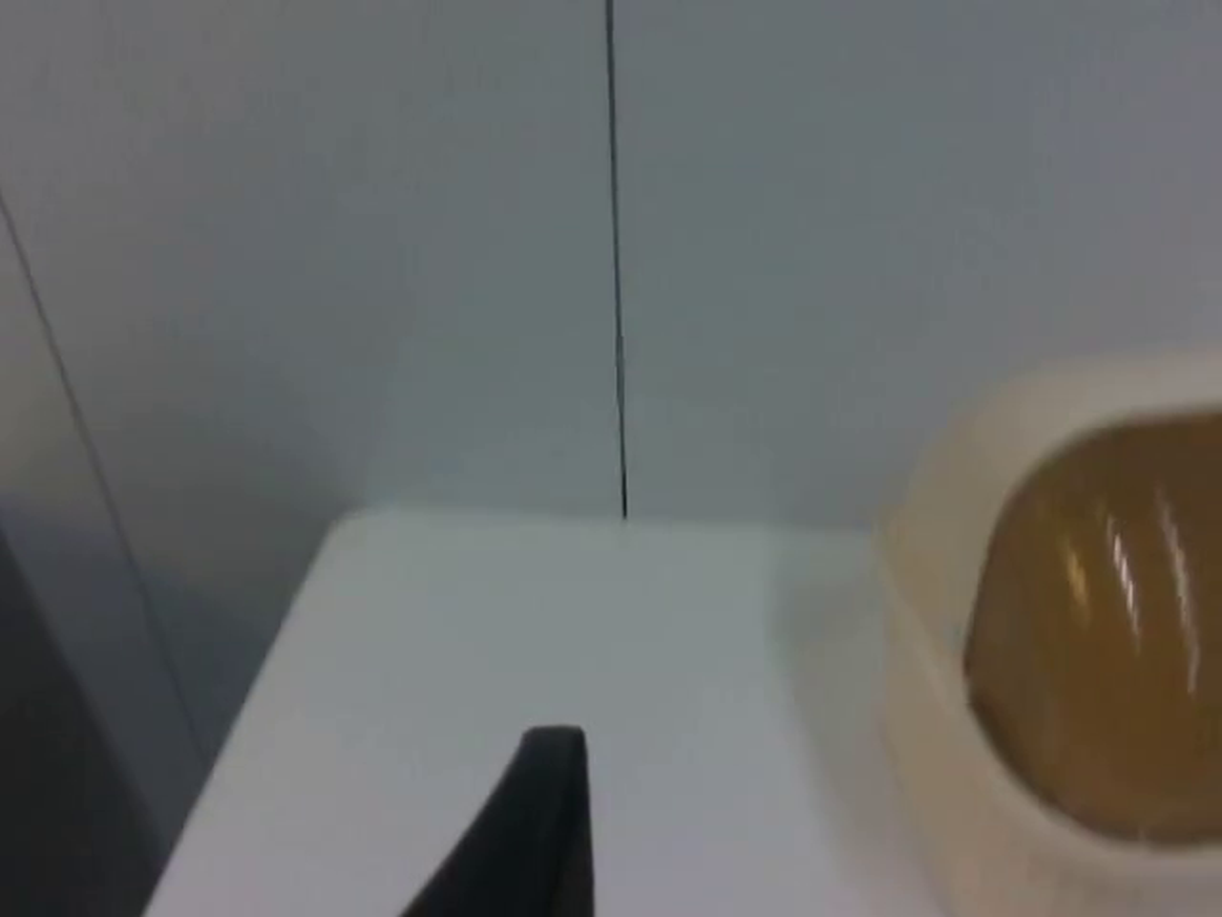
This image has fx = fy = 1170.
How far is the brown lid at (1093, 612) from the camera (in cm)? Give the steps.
Real span: about 15.9 cm
Endpoints: (1093, 436), (1093, 828)
Span in pixels = 828 - 436 = 392 px
Distance = focal length * real span / span in pixels = 1170 * 15.9 / 392 = 47.5 cm
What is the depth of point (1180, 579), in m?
0.50
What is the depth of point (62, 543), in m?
0.93
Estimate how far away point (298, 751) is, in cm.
67.1
